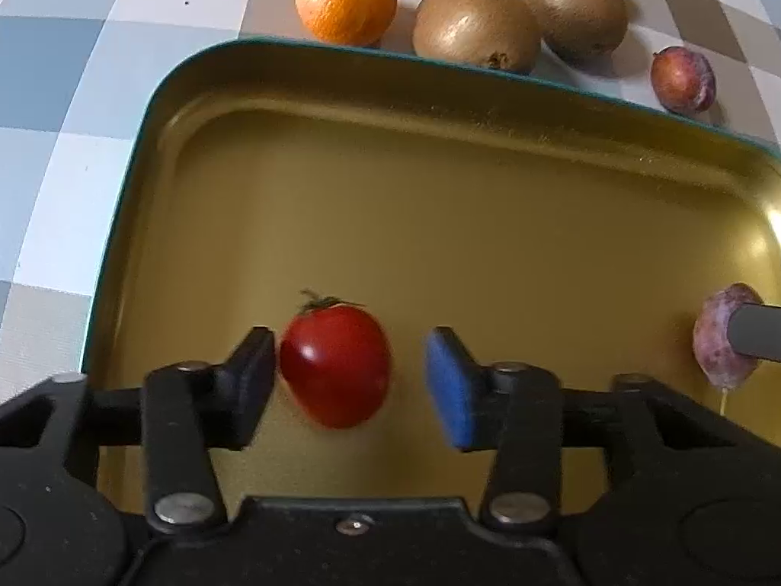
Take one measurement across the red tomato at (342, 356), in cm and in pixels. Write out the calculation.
Real size ~ 3.1 cm
Edge pixels: (298, 401), (377, 322)
Size in pixels = sqrt((377 - 298)**2 + (401 - 322)**2) = 112 px
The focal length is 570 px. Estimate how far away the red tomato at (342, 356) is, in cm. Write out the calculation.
Distance from the camera = focal length * real size / size in pixels = 570 * 3.1 / 112 = 15.8 cm
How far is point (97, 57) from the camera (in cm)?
22.4
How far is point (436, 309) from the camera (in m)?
0.197
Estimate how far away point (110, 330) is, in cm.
15.7
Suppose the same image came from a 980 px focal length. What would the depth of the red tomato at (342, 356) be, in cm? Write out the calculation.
Distance from the camera = focal length * real size / size in pixels = 980 * 3.1 / 112 = 27.1 cm
